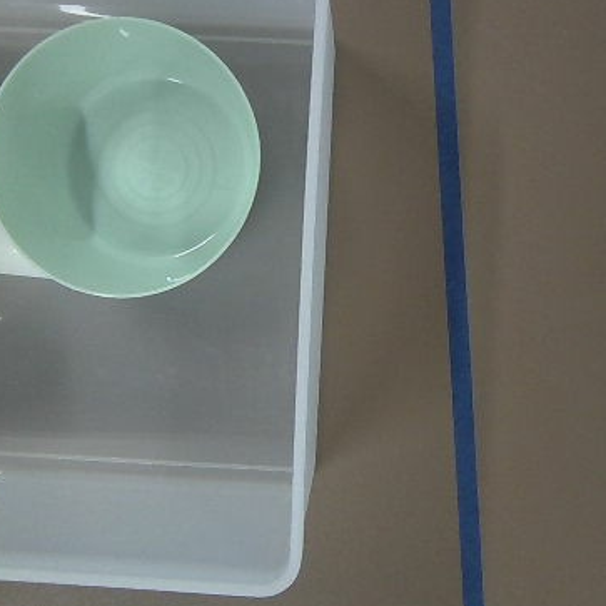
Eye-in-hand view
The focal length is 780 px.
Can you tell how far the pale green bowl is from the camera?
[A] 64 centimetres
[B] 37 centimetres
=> [B]
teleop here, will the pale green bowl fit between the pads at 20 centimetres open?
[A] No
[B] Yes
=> [B]
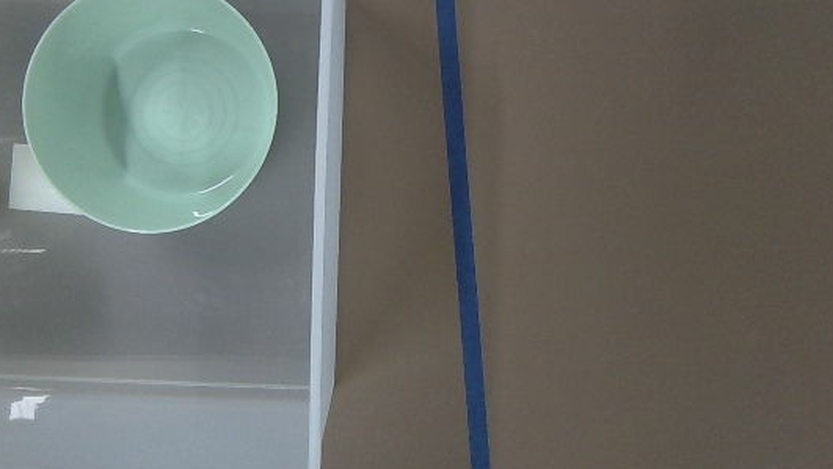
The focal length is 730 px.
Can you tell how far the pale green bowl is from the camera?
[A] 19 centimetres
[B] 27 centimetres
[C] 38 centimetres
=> [C]
